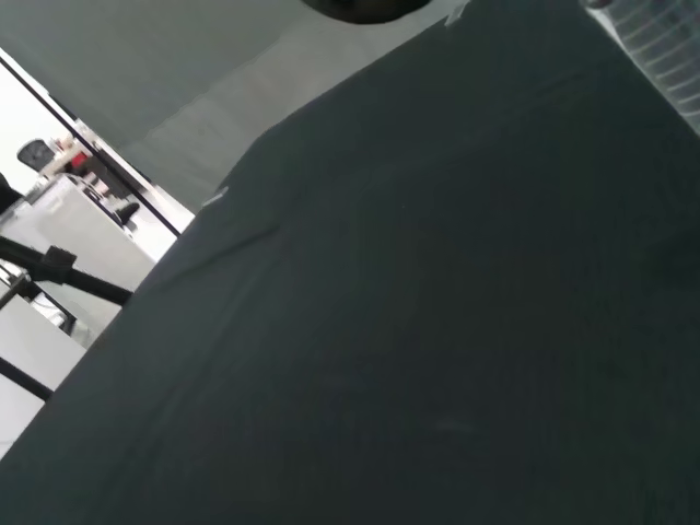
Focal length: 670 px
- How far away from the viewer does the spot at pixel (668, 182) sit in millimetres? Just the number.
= 282
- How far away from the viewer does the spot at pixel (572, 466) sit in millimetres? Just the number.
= 210
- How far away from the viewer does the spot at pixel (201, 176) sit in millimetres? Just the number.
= 2339
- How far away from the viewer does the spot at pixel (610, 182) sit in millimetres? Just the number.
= 309
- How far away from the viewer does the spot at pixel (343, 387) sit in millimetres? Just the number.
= 324
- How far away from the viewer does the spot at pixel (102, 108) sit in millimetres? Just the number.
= 2214
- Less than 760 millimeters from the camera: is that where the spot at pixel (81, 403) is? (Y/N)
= Y
